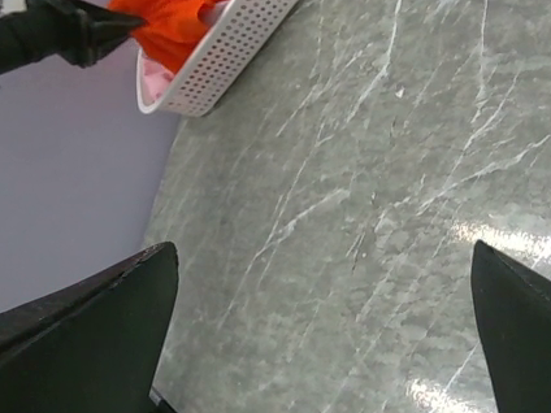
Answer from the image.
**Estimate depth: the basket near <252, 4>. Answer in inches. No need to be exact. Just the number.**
25

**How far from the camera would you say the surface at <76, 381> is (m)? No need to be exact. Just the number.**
0.10

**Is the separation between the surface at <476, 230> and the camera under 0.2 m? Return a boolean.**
false

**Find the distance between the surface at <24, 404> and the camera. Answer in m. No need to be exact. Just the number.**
0.08

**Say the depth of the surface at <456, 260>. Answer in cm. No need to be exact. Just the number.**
38

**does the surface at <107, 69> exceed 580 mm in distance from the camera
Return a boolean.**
true

